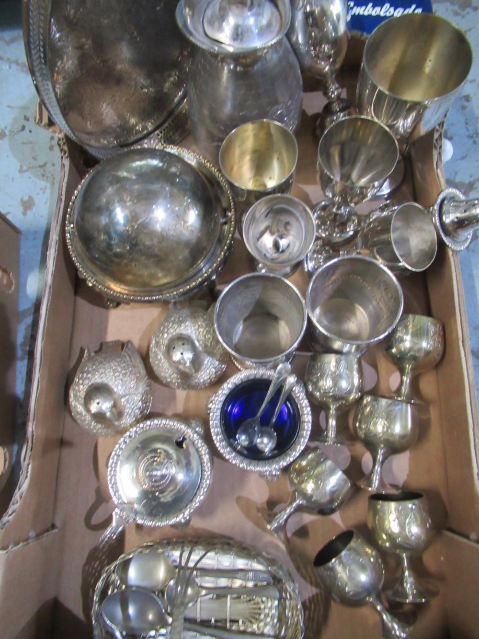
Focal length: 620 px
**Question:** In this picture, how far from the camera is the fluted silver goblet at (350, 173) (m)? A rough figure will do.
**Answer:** Around 0.54 meters

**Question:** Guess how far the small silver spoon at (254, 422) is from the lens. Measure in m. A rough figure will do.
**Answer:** Around 0.47 meters

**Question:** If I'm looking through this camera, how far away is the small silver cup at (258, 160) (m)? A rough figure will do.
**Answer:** Around 0.53 meters

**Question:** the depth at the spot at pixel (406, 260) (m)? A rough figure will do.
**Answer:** Around 0.51 meters

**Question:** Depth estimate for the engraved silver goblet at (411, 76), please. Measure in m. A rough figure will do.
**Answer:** Around 0.55 meters

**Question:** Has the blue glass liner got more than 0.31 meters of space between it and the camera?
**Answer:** Yes

